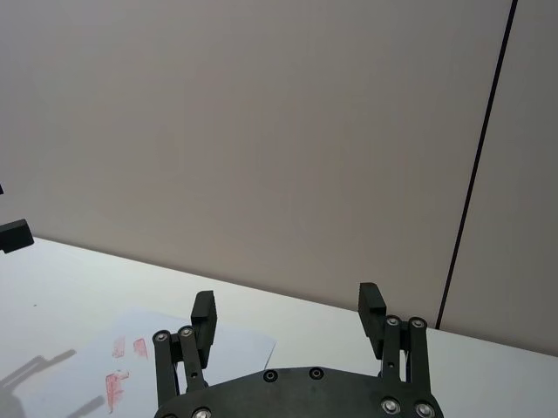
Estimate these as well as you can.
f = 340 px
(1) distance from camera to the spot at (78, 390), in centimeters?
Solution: 33.8 cm
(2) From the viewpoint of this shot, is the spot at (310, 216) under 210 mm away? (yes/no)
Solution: no
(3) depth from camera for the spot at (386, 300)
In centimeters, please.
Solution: 42.9 cm
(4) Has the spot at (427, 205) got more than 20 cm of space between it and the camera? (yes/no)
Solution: yes
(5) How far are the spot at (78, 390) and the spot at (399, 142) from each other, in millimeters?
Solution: 408 mm
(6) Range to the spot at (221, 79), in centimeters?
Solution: 38.7 cm
